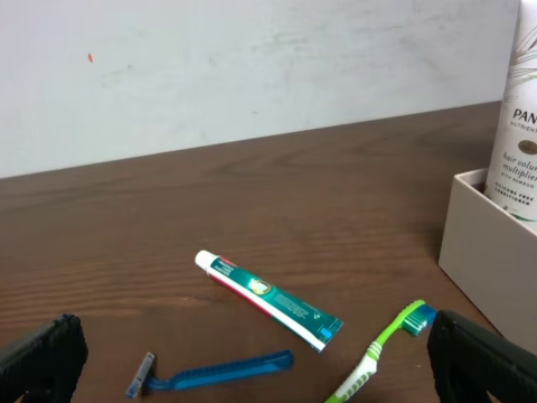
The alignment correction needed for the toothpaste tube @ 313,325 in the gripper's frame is 5.1 centimeters right and 13.2 centimeters down.
